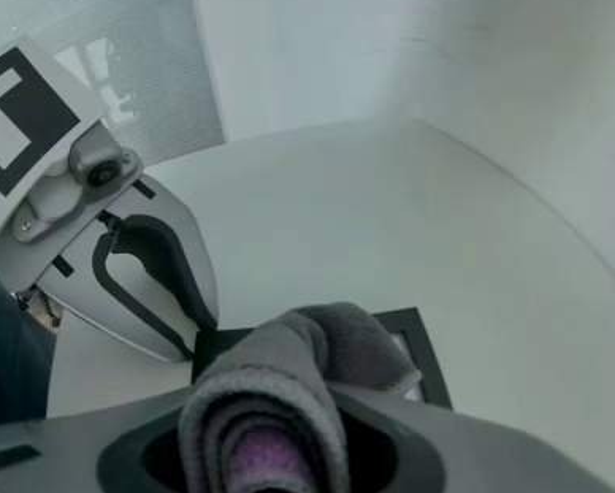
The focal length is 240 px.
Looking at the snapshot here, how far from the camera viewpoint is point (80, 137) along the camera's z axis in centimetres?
8.0

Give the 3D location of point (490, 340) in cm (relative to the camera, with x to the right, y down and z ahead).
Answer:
(14.0, 6.7, 15.4)

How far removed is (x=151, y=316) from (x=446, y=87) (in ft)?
1.696

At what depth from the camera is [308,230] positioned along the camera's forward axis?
23.0 centimetres

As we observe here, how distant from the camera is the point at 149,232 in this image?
5.37 inches

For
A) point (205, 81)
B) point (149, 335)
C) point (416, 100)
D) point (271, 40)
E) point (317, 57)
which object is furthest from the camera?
point (205, 81)

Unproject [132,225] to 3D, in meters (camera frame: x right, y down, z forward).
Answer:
(-0.108, -0.014, 0.125)

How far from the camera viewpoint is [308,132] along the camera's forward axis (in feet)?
1.303

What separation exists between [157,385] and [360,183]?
286 millimetres

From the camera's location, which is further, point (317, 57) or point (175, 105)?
point (175, 105)

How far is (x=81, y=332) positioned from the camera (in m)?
0.149

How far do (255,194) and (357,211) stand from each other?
11.8 centimetres

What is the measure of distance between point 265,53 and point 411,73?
0.762 meters

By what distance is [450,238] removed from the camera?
22.2cm

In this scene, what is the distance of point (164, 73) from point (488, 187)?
4.636ft

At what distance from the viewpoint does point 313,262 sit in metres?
0.205

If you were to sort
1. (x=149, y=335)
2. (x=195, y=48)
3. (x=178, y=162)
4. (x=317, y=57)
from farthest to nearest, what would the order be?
(x=195, y=48)
(x=317, y=57)
(x=178, y=162)
(x=149, y=335)

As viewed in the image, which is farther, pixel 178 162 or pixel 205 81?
pixel 205 81

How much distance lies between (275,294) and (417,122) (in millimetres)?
442

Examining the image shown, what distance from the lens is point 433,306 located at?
17.4cm

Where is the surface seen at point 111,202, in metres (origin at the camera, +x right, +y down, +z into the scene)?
(-0.115, -0.029, 0.114)

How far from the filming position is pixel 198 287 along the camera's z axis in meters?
0.147

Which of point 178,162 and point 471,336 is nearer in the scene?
point 471,336
